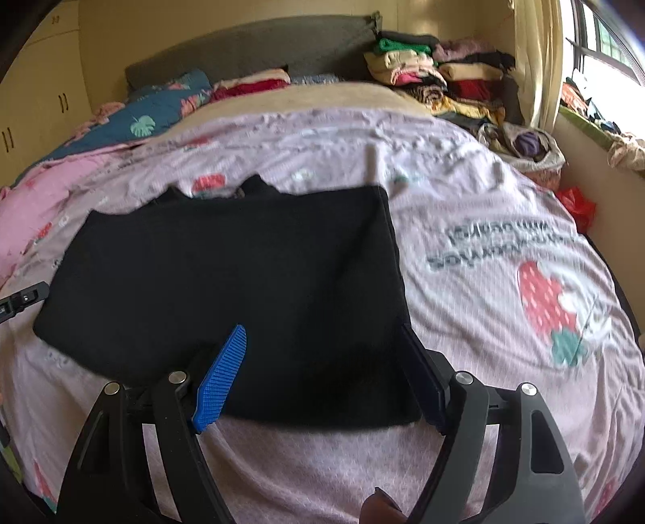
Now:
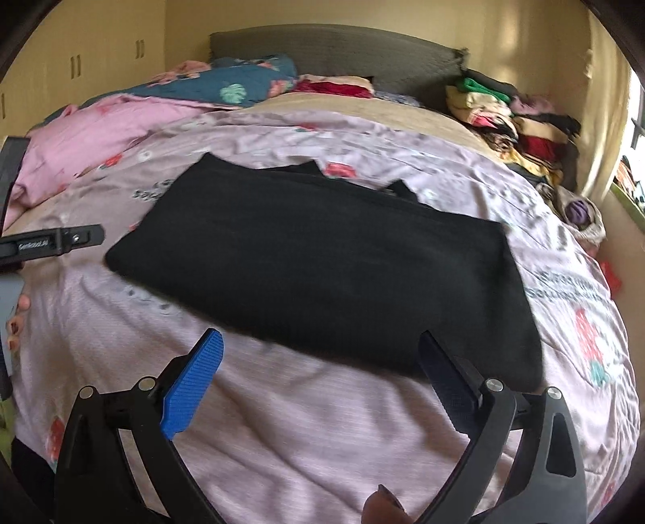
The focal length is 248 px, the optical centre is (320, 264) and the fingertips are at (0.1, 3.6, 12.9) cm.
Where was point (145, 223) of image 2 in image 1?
[51, 294]
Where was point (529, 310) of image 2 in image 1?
[402, 290]
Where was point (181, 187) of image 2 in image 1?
[73, 252]
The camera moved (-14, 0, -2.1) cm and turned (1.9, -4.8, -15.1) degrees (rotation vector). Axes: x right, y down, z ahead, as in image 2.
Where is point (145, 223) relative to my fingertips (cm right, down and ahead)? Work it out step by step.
Same point in image 1: (51, 294)
Lens distortion: too large to triangulate
Depth: about 21.1 cm
Right of the camera: about -18.4 cm
Down from the camera: about -4.4 cm
Offset = (right, down, depth) - fingertips = (-18.4, -4.4, 21.1) - (0.1, 3.6, 12.9) = (-18.5, -8.0, 8.2) cm
Between the fingers? no
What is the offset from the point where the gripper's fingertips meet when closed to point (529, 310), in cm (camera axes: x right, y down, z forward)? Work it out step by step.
Same point in image 1: (402, 290)
Lens distortion: too large to triangulate
Depth: about 16.6 cm
Right of the camera: about 19.5 cm
Down from the camera: about 4.2 cm
Offset = (right, down, depth) - fingertips = (19.5, 4.2, 16.6) - (0.1, 3.6, 12.9) = (19.4, 0.6, 3.7) cm
Between the fingers? no
